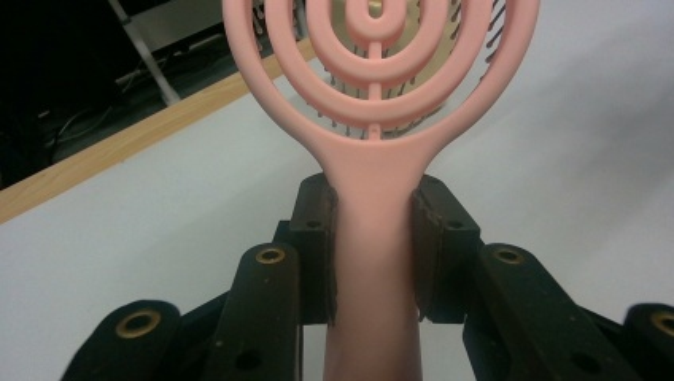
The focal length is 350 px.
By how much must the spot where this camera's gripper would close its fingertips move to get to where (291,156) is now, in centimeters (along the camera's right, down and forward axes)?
(-5.0, -3.8, 19.3)

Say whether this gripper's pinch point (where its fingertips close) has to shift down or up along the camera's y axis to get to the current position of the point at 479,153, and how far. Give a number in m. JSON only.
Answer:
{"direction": "up", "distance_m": 0.038}

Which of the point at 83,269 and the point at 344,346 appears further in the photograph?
the point at 83,269

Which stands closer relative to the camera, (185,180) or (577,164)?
(577,164)

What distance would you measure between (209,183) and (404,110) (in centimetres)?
25.6

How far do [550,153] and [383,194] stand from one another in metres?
0.24

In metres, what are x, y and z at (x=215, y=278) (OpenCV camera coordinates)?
(-0.083, 0.060, 0.235)

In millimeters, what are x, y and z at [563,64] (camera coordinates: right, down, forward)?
(220, -124, 333)

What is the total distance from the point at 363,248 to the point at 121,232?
0.878 feet

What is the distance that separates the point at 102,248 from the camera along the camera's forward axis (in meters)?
0.27

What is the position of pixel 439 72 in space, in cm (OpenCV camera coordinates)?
(2.2, -2.6, 7.5)

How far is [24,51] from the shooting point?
1.29 metres

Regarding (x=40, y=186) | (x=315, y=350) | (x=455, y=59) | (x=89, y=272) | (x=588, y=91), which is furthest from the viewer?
(x=40, y=186)

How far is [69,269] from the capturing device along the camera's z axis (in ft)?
0.85

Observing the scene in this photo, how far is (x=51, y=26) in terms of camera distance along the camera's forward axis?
1229mm

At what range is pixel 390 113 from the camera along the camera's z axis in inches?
3.12

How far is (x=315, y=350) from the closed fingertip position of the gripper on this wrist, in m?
0.12

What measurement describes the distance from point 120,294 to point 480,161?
0.28 meters

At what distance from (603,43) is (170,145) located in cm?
44.9

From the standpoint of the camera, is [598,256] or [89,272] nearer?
[598,256]

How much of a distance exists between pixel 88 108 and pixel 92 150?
1.49m

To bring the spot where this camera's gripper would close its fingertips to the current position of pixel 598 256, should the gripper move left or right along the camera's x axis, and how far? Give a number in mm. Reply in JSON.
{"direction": "right", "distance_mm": 146}

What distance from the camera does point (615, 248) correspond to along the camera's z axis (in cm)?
20.6

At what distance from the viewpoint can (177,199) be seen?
0.963ft

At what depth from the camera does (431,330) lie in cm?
19.1

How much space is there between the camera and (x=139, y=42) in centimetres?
139.5

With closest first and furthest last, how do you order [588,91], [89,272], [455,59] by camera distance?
[455,59] < [89,272] < [588,91]
